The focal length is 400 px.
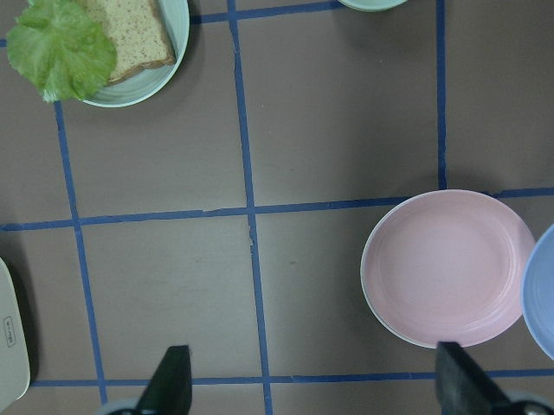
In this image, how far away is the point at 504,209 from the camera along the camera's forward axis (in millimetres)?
466

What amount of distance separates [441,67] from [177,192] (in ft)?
1.192

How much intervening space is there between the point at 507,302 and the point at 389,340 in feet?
0.503

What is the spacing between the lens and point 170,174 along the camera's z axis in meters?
0.528

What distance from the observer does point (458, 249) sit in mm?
503

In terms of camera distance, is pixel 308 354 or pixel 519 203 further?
pixel 308 354

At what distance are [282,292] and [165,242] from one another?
0.172m

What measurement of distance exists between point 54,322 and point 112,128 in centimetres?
29.4

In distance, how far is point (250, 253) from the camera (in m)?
0.535

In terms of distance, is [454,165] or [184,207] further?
[184,207]

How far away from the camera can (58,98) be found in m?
0.482

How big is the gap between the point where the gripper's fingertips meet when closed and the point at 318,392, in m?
0.446

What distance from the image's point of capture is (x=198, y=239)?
0.539 meters

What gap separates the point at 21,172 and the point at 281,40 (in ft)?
1.288

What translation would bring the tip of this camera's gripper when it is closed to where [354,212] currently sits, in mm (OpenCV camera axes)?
(84, -53, 354)

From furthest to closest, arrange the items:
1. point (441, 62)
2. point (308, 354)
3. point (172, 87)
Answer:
point (308, 354) > point (172, 87) > point (441, 62)

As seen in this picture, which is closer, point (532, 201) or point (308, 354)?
point (532, 201)

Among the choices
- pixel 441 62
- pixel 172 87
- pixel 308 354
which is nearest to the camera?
pixel 441 62

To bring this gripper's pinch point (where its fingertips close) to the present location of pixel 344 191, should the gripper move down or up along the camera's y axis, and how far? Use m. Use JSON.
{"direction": "up", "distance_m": 0.080}

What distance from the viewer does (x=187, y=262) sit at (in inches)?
21.45

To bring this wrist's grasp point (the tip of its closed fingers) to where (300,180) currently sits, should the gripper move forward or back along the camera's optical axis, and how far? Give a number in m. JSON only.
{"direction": "forward", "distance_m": 0.354}

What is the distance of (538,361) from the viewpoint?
52.3cm

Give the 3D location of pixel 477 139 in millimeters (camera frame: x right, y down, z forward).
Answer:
(241, -85, 487)

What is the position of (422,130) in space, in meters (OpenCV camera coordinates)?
(0.176, -0.096, 0.491)

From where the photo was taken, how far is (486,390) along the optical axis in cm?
11.3

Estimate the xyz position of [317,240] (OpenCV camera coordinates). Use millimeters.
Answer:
(50, 41, 525)

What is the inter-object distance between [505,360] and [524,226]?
191 millimetres
